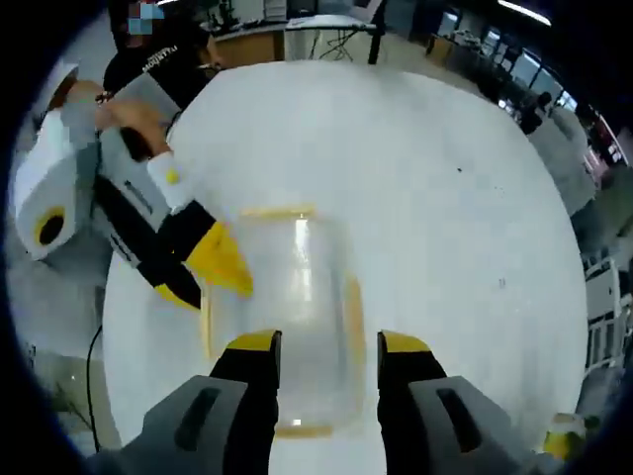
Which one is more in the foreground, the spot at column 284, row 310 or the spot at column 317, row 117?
the spot at column 284, row 310
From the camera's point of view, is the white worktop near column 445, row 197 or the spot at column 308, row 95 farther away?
the spot at column 308, row 95
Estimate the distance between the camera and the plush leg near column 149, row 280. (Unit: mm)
not in view
